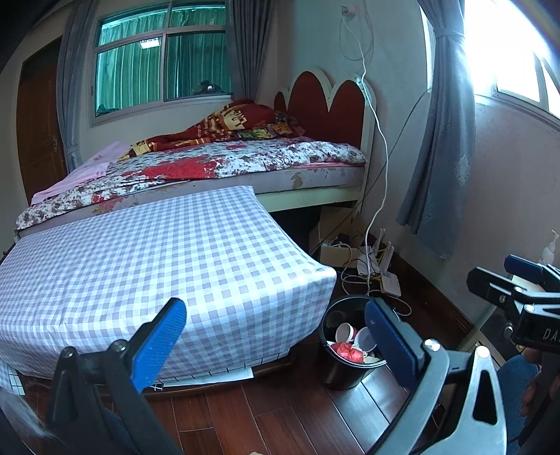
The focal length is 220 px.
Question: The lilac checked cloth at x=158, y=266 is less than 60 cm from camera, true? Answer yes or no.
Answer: Yes.

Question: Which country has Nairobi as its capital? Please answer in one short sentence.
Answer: Nairobi is the capital of Kenya.

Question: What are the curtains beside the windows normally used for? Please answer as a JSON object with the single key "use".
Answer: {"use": "blocking light and providing privacy"}

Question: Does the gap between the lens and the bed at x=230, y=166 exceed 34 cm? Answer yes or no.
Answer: Yes.

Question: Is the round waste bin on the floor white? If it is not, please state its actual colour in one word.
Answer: Black

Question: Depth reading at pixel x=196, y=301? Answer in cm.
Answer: 31.7

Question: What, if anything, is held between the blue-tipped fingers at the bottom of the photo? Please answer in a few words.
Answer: Nothing at all

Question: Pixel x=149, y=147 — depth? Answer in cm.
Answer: 127.7

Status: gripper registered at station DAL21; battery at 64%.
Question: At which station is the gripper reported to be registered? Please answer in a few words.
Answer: Station DAL21

